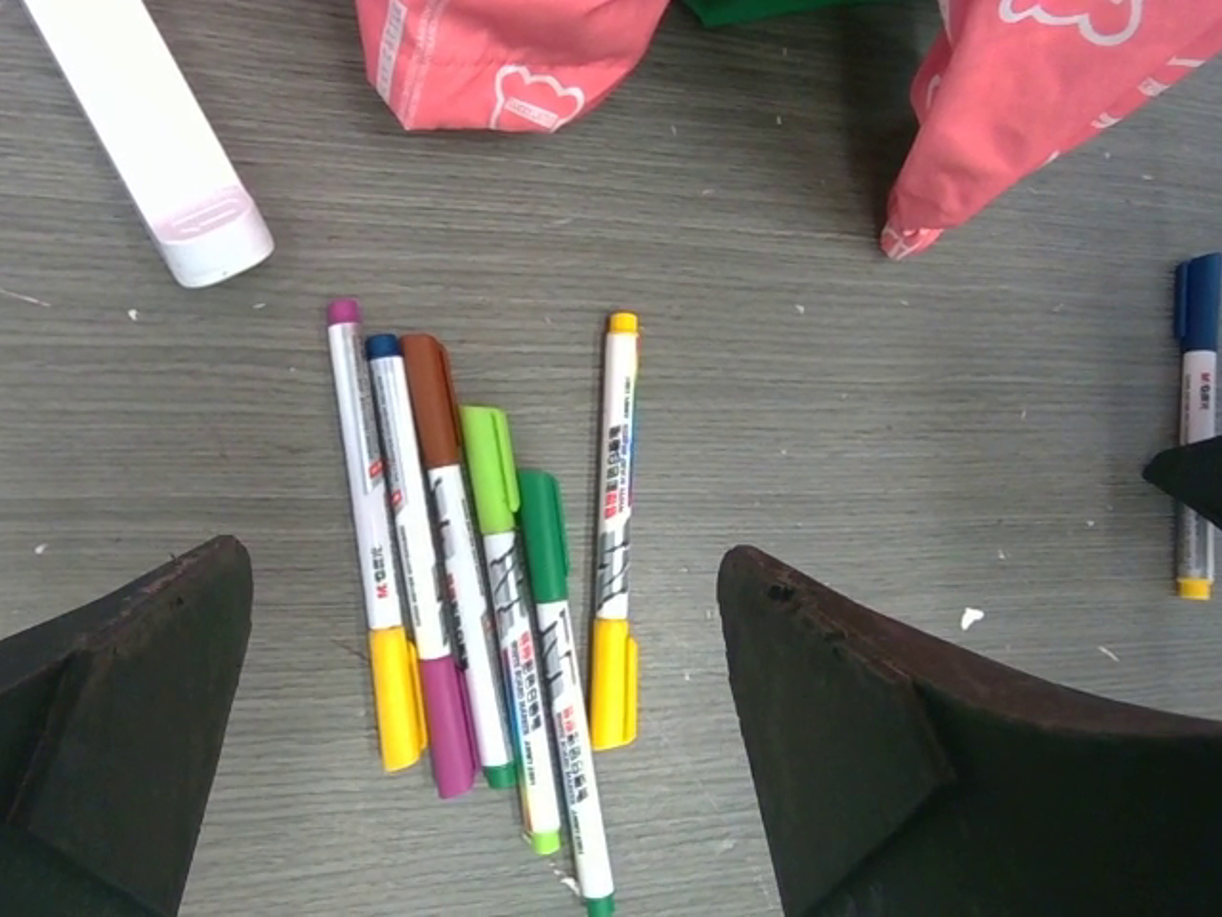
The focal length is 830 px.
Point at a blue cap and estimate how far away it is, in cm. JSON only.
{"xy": [1201, 268], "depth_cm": 33.0}
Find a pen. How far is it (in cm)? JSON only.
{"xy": [415, 539], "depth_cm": 24.8}
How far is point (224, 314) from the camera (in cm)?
25.0
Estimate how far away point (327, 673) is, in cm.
24.9
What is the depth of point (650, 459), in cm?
27.8
